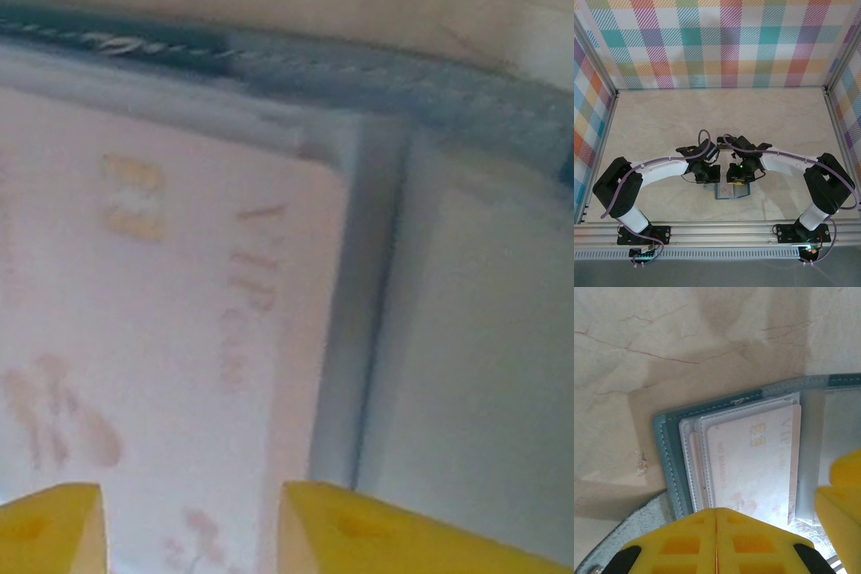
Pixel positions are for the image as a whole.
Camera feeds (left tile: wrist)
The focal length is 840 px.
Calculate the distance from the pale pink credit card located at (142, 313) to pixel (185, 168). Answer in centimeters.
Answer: Around 2.5 cm.
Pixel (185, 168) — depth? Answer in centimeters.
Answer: The depth is 10.1 cm.
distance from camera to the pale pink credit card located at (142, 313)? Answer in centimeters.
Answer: That's 11.5 cm.
